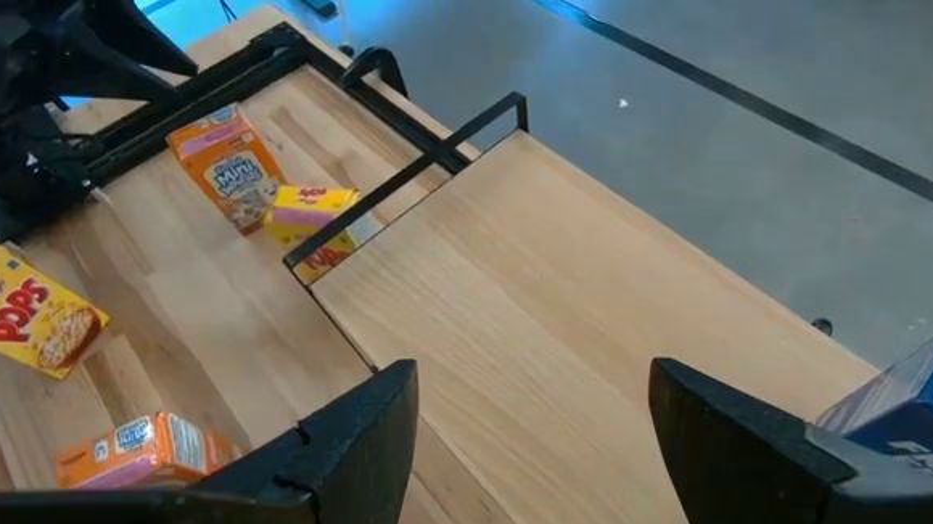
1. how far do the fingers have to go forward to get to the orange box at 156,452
Approx. 17 centimeters.
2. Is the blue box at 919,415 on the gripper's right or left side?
Right.
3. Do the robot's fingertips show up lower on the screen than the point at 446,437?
No.
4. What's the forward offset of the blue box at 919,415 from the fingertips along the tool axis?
Approx. 4 centimeters.
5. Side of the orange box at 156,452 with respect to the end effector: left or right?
Left.
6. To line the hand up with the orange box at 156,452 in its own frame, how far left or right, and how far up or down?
Left: 22 centimeters, down: 15 centimeters.
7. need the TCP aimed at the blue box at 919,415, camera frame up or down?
Down.
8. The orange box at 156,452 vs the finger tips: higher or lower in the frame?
Lower.
